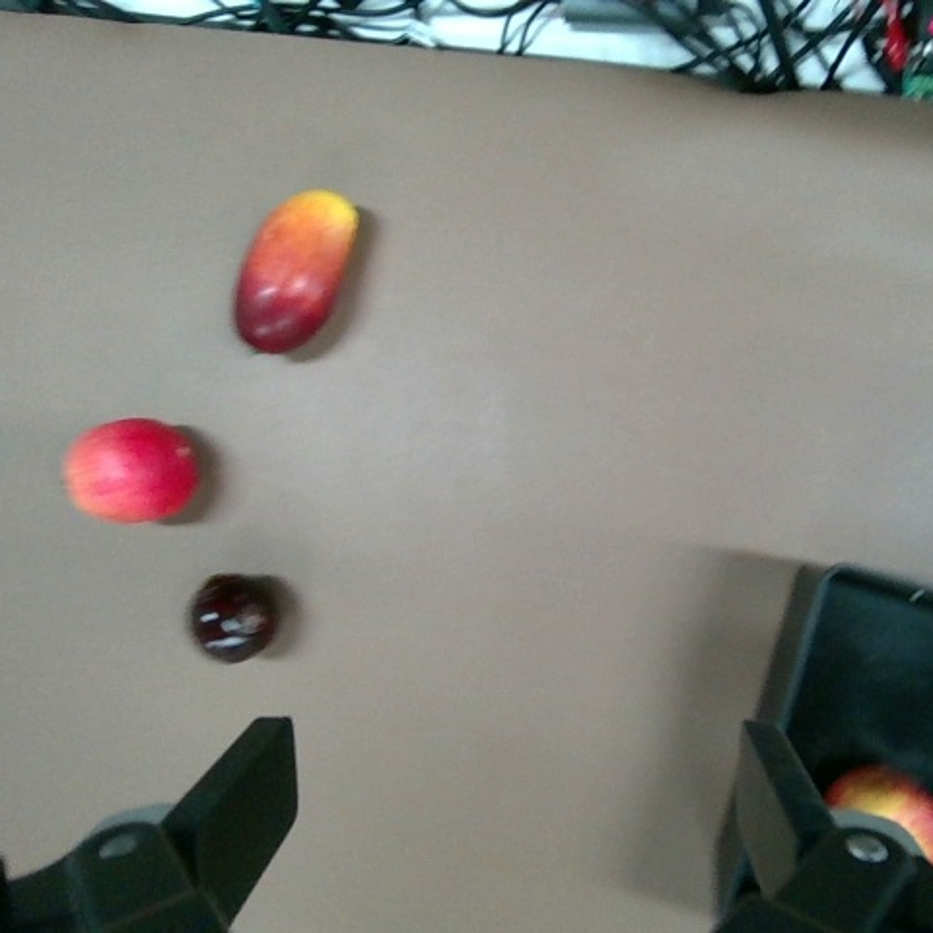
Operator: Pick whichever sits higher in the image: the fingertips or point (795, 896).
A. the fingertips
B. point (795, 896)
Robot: A
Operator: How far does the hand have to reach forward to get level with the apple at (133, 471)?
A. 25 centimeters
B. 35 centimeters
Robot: B
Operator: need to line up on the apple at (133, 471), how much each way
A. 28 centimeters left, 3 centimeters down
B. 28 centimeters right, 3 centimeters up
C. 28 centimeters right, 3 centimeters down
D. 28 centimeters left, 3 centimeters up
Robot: D
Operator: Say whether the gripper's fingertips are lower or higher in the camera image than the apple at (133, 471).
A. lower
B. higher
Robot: A
